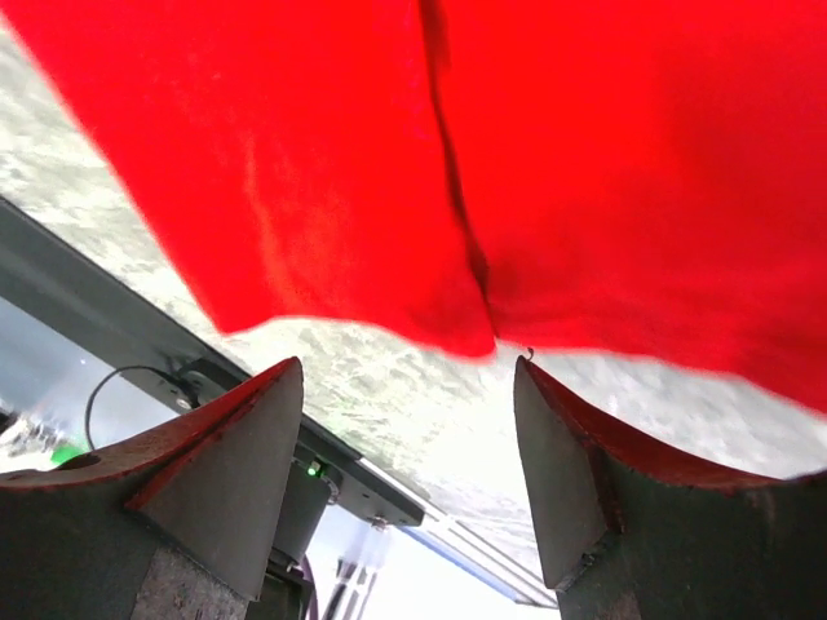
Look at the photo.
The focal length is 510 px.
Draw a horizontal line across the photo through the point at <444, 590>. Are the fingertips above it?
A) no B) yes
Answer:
B)
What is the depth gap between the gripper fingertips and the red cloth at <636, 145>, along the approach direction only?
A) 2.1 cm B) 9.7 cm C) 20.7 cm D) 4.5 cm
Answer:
A)
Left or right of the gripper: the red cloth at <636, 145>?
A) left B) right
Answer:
B)
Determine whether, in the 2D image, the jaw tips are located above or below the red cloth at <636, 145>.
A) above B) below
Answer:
B)
